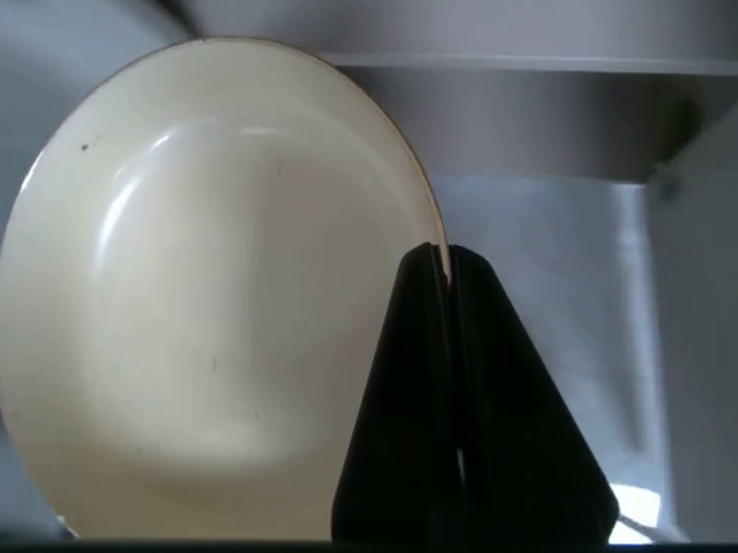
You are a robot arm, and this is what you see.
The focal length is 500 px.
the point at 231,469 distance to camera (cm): 16.6
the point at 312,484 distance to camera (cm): 15.6
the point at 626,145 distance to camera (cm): 57.1
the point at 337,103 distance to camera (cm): 14.7
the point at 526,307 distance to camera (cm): 70.0
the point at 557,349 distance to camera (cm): 69.2
